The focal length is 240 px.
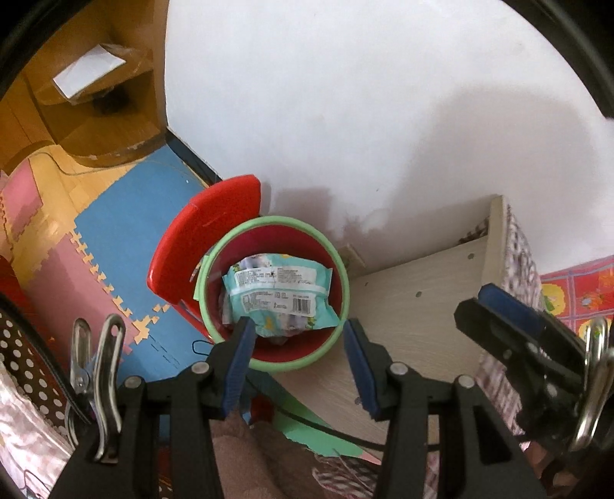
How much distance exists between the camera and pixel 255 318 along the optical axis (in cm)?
42.7

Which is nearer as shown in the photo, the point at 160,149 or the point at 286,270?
the point at 286,270

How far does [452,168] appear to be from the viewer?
275mm

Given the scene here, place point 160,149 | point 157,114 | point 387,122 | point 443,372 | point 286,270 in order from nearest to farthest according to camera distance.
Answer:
point 443,372, point 387,122, point 286,270, point 157,114, point 160,149

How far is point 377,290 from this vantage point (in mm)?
477

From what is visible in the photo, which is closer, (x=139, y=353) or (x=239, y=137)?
(x=239, y=137)

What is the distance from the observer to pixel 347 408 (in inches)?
10.81

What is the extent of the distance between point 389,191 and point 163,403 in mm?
433

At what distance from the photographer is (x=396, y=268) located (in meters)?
0.48

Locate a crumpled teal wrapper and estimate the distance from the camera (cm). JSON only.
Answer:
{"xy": [278, 296], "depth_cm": 40.7}

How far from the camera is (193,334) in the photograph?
0.73m

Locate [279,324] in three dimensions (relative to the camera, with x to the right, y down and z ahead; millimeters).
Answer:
(-31, 109, 406)

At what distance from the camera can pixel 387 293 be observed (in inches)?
17.02

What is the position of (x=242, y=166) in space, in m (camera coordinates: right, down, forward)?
(-0.156, -0.274, 0.624)

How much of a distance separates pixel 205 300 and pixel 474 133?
0.46m

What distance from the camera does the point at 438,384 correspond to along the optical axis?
0.225 feet

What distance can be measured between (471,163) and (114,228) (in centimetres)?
103.3

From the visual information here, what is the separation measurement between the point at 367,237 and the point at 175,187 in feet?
2.40
